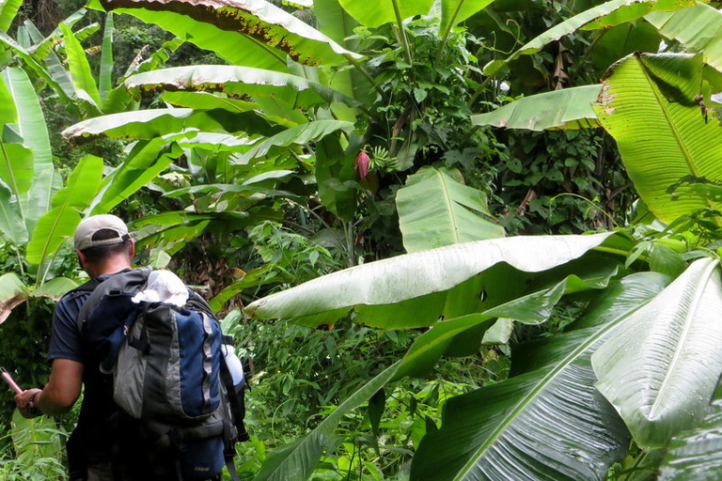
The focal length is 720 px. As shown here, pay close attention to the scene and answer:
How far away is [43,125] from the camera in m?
5.90

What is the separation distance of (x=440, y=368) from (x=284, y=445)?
4.72 feet

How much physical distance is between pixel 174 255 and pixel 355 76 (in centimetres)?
299

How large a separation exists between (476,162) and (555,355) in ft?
9.59

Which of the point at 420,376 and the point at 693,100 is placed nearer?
the point at 420,376

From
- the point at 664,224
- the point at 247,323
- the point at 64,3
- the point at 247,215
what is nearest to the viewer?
the point at 664,224

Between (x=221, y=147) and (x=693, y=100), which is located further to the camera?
(x=221, y=147)

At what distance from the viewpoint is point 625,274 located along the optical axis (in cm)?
264

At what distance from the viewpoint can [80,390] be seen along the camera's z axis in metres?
2.60

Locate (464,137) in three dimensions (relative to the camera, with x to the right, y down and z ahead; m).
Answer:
(0.70, -0.69, 4.83)

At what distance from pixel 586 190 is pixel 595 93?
1118mm

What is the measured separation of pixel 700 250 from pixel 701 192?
252mm

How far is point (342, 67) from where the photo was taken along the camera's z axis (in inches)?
206

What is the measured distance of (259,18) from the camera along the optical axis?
4.28m

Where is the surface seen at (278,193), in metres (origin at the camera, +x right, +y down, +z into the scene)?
(-0.66, -0.38, 5.79)

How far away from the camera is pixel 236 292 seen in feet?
18.4

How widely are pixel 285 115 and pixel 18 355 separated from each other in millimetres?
2759

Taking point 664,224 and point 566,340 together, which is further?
point 664,224

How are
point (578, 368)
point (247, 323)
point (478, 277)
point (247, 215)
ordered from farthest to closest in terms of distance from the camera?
point (247, 215), point (247, 323), point (478, 277), point (578, 368)

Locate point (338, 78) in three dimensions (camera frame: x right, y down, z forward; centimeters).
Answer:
(-17, -123, 545)

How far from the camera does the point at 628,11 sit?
14.4 ft

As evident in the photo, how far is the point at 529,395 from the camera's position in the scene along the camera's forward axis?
6.37 feet

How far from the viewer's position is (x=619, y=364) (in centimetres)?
165
